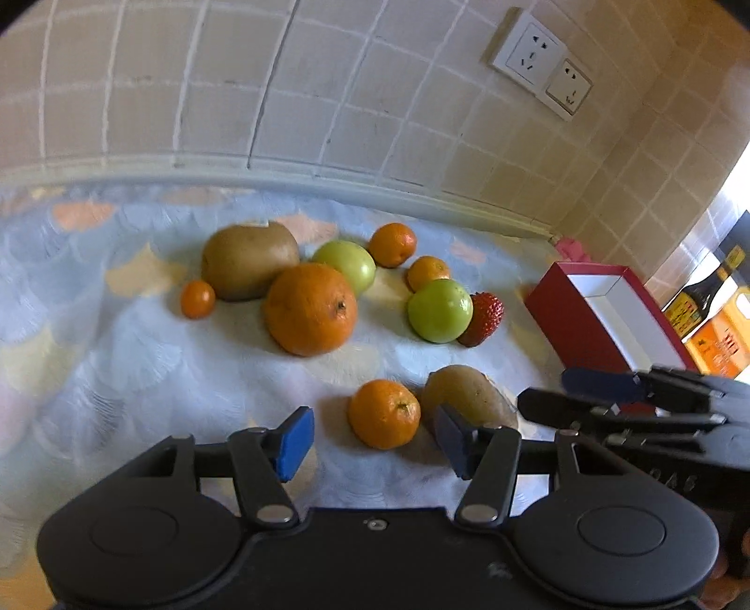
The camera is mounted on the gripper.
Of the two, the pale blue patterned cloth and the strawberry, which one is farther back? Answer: the strawberry
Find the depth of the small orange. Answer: 0.173 m
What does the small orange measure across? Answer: 0.040 m
